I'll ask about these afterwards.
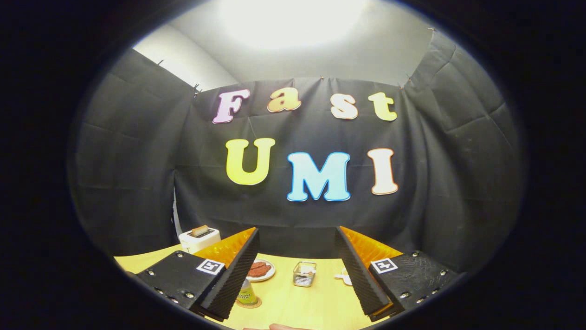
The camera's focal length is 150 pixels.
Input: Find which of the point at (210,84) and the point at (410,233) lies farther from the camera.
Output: The point at (210,84)
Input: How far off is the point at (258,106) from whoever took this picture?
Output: Around 99.6 cm
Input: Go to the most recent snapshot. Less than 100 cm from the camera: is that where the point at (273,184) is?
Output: Yes
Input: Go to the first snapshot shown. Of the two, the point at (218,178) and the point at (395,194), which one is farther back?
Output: The point at (218,178)
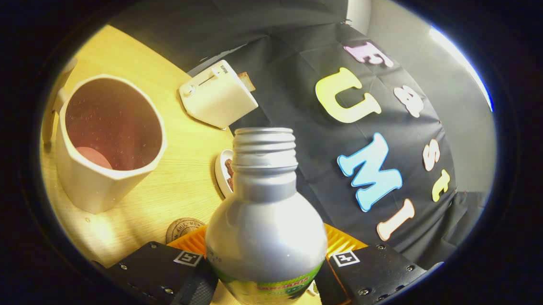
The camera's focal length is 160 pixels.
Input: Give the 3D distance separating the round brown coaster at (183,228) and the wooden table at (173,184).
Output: Around 7.7 cm
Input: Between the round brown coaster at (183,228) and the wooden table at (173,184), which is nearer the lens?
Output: The round brown coaster
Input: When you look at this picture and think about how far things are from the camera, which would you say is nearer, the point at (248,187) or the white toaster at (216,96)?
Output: The point at (248,187)
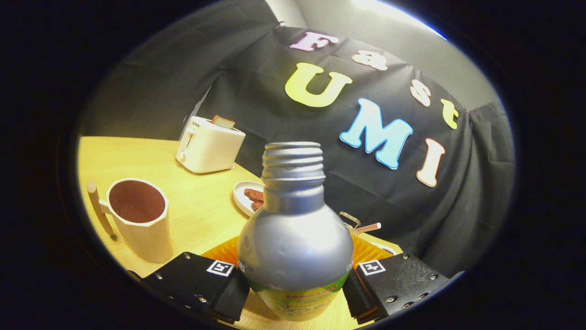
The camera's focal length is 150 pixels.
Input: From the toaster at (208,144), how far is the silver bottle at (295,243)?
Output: Around 38.2 cm
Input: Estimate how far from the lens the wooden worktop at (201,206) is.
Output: Around 26.3 cm
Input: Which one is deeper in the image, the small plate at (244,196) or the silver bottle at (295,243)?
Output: The small plate
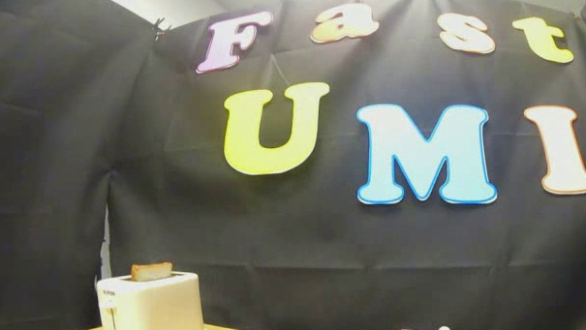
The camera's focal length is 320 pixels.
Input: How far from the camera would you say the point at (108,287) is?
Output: Around 43.4 cm
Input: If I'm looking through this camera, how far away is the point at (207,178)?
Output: Around 92.0 cm
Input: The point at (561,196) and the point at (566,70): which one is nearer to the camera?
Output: The point at (561,196)
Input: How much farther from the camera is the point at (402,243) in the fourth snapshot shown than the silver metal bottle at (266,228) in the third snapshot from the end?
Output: 61.2 cm
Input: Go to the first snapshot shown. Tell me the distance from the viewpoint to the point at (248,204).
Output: Around 83.0 cm
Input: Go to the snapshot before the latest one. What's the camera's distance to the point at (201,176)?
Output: Around 37.3 cm
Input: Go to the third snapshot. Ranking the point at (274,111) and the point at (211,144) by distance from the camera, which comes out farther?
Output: The point at (274,111)
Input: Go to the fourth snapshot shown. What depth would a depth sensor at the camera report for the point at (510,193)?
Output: Around 63.0 cm
